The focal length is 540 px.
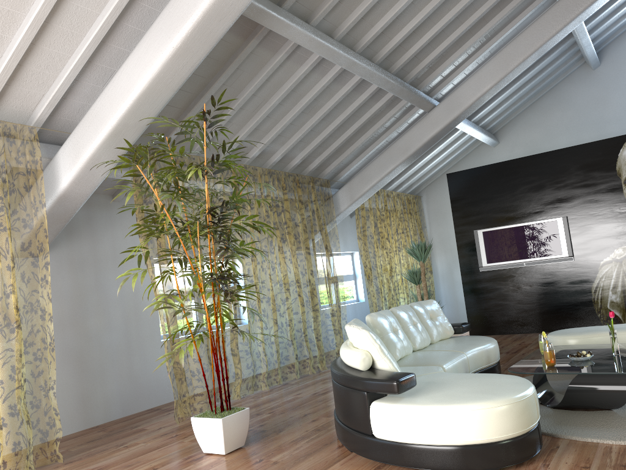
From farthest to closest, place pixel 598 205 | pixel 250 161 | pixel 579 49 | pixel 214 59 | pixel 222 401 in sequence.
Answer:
1. pixel 579 49
2. pixel 598 205
3. pixel 250 161
4. pixel 214 59
5. pixel 222 401

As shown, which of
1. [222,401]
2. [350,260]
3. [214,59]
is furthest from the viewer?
[350,260]

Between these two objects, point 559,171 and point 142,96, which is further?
point 559,171

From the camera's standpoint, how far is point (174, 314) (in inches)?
138

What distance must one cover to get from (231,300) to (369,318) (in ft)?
3.93

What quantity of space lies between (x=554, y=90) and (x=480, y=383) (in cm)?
769

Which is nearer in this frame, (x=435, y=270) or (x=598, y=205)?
(x=598, y=205)

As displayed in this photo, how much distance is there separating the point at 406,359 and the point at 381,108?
362 centimetres

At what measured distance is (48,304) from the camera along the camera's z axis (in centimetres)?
850

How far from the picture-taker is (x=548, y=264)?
311 inches

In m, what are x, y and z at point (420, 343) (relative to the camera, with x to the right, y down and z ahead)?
(0.96, 0.97, 4.87)

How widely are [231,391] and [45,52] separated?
655 centimetres

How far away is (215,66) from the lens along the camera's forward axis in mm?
4857

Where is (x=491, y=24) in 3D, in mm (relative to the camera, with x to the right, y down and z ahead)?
(2158, -2542, 6543)

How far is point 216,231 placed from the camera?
4010mm

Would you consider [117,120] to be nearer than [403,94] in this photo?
Yes

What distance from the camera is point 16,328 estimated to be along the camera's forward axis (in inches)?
484

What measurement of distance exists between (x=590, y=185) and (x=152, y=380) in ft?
20.7

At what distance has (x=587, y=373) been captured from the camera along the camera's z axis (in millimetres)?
3570

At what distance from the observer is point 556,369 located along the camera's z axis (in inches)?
149

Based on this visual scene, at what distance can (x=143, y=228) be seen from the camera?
363 centimetres

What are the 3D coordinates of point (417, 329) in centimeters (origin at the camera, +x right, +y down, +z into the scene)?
(96, 87, 497)

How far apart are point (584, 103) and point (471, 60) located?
10.6ft
